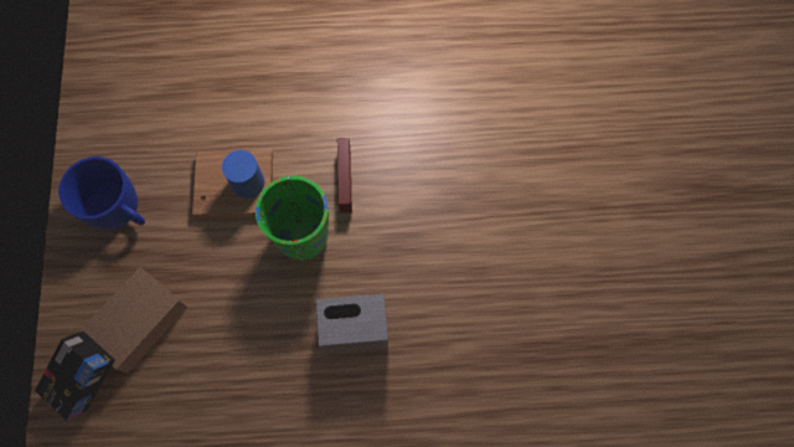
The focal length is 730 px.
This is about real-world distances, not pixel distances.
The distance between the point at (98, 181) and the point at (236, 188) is 20.1 centimetres.
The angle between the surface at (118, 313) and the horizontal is 0°.
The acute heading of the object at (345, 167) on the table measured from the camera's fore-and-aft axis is 3°.
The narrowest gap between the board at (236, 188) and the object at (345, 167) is 9.1 centimetres.
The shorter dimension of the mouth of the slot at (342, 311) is 1.7 centimetres.
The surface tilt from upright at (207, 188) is 90°.
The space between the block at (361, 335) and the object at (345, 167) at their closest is 12.9 centimetres.
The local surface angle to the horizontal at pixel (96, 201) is 1°.
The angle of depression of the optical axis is 72°.
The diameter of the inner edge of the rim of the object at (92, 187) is 7.7 centimetres.
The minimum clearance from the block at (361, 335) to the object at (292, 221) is 6.4 centimetres.
